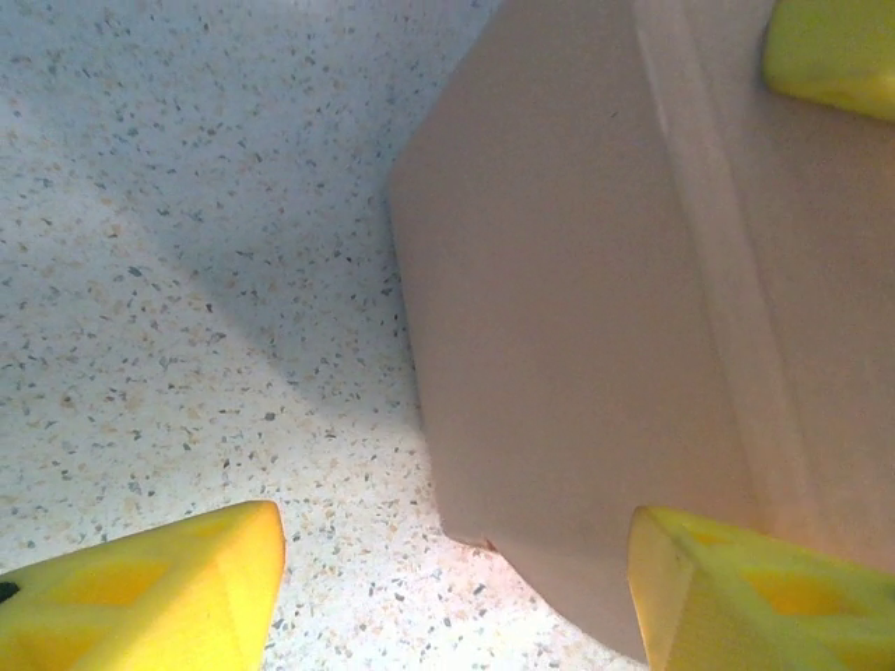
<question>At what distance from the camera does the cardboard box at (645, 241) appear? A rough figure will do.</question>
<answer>About 4 in.</answer>
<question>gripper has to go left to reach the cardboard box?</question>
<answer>No.</answer>
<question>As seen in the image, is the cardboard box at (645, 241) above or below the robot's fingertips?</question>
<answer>Above.</answer>
